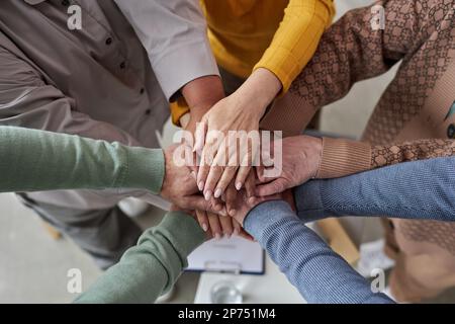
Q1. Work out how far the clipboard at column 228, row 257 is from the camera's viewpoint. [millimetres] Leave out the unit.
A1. 1754

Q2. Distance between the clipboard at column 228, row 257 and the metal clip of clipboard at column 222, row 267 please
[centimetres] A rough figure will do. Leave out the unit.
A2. 3

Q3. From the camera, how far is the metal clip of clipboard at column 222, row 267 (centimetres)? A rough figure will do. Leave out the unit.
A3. 174

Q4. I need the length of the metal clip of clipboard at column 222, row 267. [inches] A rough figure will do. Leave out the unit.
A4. 4

